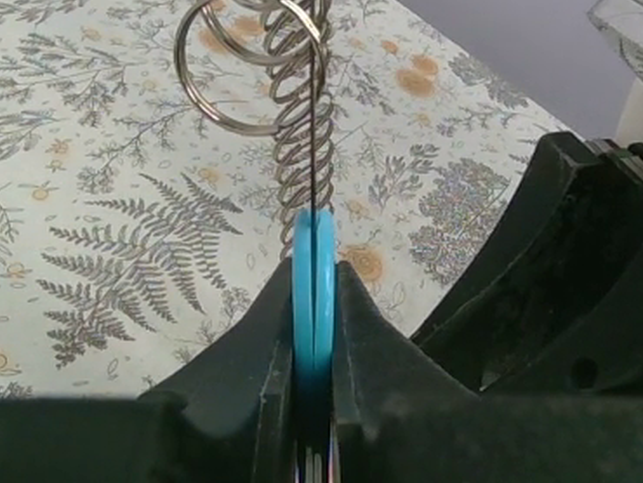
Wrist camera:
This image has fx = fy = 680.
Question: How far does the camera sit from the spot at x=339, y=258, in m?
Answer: 0.450 metres

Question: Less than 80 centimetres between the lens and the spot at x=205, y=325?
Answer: Yes

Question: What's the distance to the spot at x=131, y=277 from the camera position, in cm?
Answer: 38.7 centimetres

